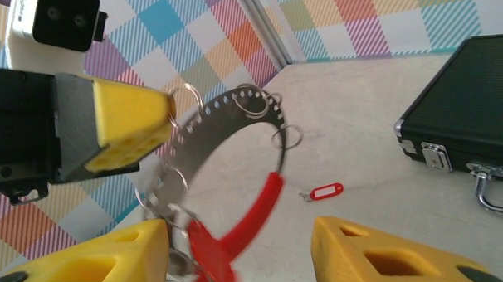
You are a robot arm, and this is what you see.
If the red-tagged key near (x=332, y=190) is the target, which direction of camera turn would worsen the aim, left or right?
left
If the red-tagged key near (x=332, y=190) were shoved to the right across the picture, would it head toward the edge or the middle?
the edge
